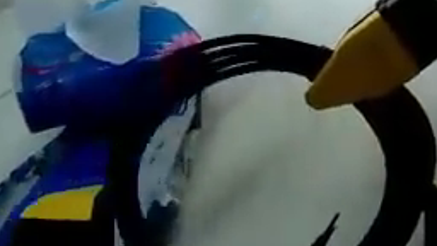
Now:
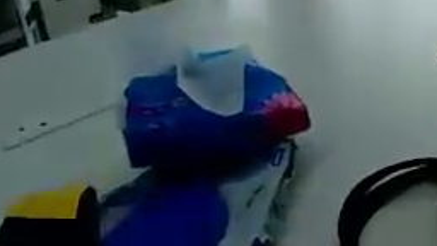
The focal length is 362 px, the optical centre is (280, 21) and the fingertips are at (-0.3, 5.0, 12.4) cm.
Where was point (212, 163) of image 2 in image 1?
[113, 119]
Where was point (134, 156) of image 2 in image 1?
[29, 119]
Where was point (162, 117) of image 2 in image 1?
[58, 74]
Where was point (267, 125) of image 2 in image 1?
[164, 69]
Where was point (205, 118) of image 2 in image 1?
[100, 69]
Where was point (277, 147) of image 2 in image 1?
[183, 97]
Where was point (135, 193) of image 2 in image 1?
[44, 164]
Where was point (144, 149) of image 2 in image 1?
[39, 110]
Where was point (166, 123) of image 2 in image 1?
[61, 80]
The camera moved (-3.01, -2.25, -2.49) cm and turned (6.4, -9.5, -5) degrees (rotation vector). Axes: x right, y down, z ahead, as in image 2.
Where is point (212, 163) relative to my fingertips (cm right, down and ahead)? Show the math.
Same point in image 1: (113, 119)
Lens distortion: too large to triangulate
Depth ≈ 24.5 cm
Right of the camera ≈ -4.9 cm
Down from the camera ≈ 10.3 cm
From the fingertips = (right, down, depth) - fingertips = (-4.9, 10.3, 24.5) - (-0.3, 5.0, 12.4) = (-4.6, 5.3, 12.1) cm
Between the fingers? no
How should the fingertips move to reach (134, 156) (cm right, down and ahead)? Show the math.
Same point in image 1: (29, 119)
Lens distortion: too large to triangulate
Depth ≈ 22.7 cm
Right of the camera ≈ -10.3 cm
Down from the camera ≈ 9.5 cm
From the fingertips = (right, down, depth) - fingertips = (-10.3, 9.5, 22.7) - (-0.3, 5.0, 12.4) = (-10.0, 4.5, 10.3) cm
Between the fingers? no
